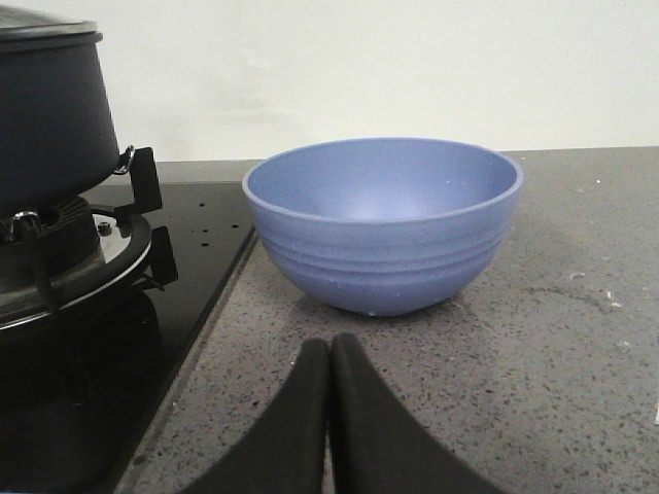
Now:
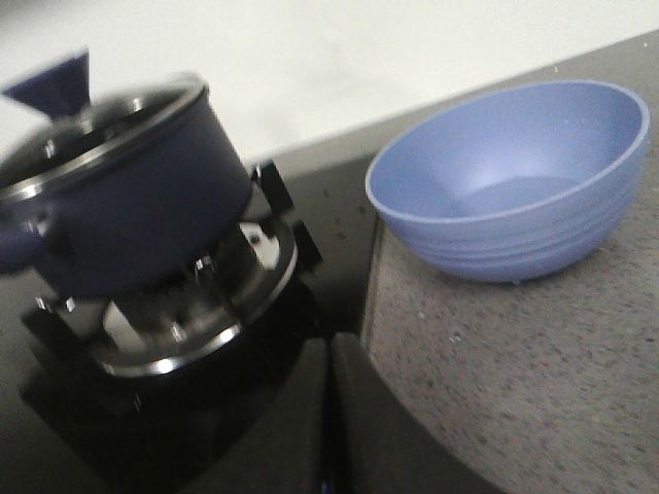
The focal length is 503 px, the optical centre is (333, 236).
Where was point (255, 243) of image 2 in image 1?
[104, 232]
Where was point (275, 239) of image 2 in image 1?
[128, 233]
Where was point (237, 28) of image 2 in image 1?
[156, 25]
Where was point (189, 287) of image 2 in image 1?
[0, 251]
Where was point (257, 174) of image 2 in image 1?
[130, 155]
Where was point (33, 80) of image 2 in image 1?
out of view
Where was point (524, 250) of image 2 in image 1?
[387, 271]
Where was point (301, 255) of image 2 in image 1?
[153, 260]
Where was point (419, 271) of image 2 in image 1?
[277, 293]
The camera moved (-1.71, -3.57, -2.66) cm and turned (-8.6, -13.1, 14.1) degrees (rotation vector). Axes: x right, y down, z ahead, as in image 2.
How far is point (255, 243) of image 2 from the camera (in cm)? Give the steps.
In image 1: (104, 232)
Lens distortion: small
Without the rotation = (104, 232) rotated by (8.6, 13.1, -14.1) degrees = (227, 198)
Shift in y = 198 - 243 = -45 px
Pixels from centre = 198 - 236 = -38 px
Depth = (focal length * move down - pixels from centre * move ahead) / shift = (503 * (-3.57) - (-38) * (-2.66)) / (-45) = (-1795.71 - 101.08) / (-45) = -1896.79 / (-45) = 42.2 cm
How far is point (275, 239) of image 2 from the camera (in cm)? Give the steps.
In image 1: (128, 233)
Lens distortion: small
Without the rotation = (128, 233) rotated by (8.6, 13.1, -14.1) degrees = (247, 194)
Shift in y = 194 - 239 = -45 px
Pixels from centre = 194 - 236 = -42 px
Depth = (focal length * move down - pixels from centre * move ahead) / shift = (503 * (-3.57) - (-42) * (-2.66)) / (-45) = (-1795.71 - 111.72) / (-45) = -1907.43 / (-45) = 42.4 cm
